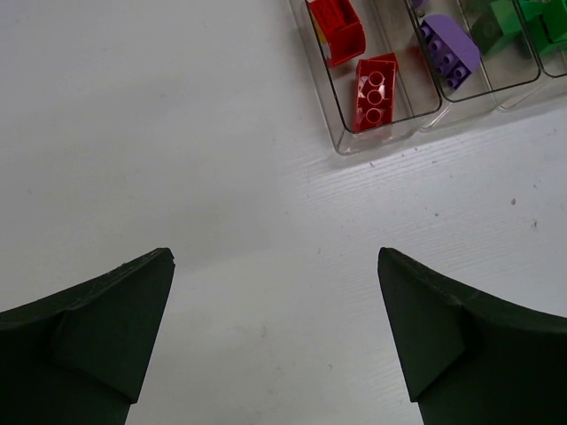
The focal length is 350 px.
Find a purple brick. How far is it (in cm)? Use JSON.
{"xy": [455, 57], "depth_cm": 29.1}
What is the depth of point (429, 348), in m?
0.098
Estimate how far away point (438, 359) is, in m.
0.091
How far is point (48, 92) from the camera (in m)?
0.333
